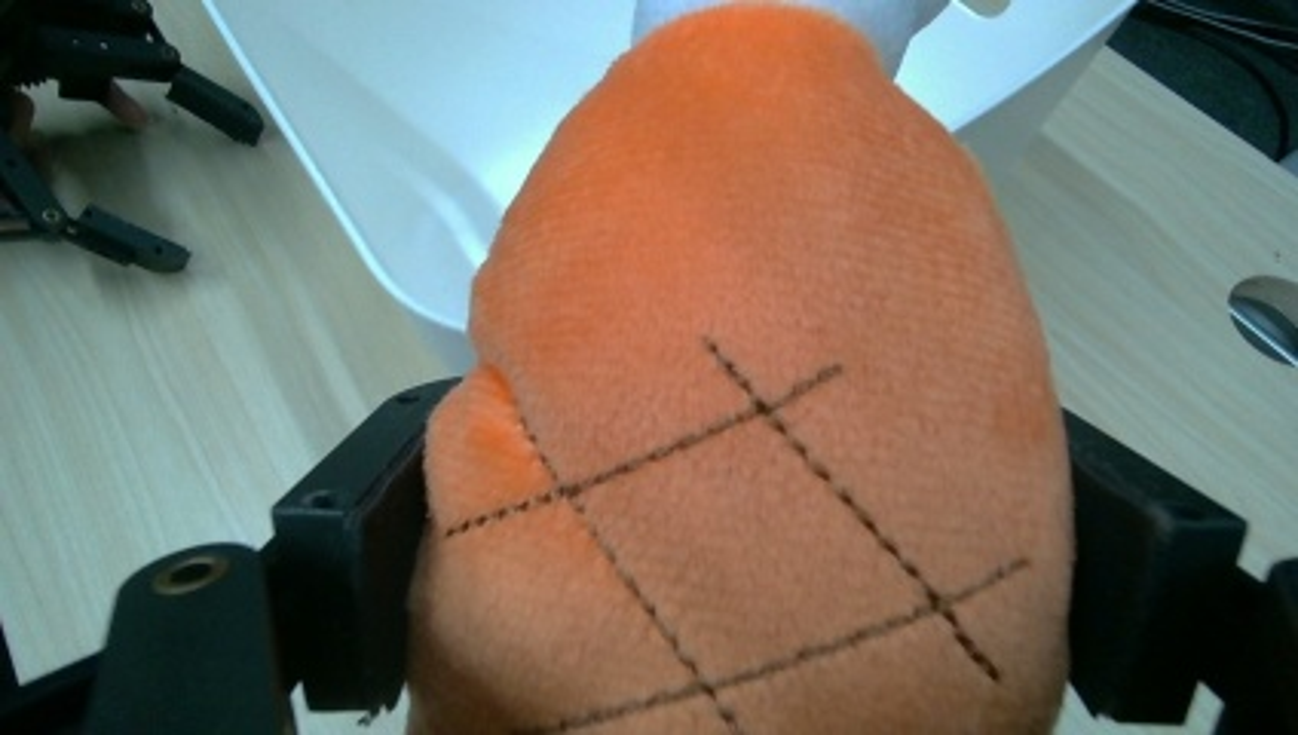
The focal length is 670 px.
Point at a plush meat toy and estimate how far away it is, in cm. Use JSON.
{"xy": [751, 543], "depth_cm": 5.9}
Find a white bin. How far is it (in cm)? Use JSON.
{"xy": [417, 90], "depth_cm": 27.9}
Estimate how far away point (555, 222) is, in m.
0.066
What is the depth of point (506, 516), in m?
0.064
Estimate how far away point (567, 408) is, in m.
0.063
